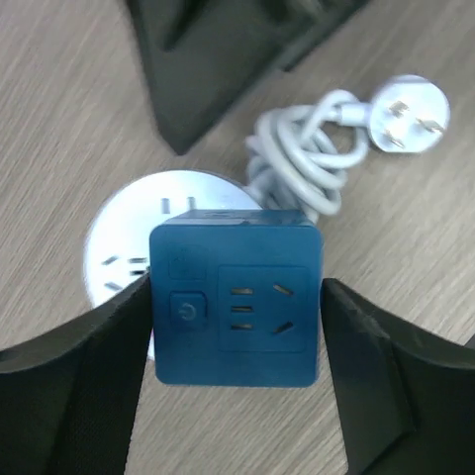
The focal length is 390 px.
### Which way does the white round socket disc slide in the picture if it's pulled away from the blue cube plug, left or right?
left

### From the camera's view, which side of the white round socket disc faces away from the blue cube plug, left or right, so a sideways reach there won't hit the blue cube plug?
left

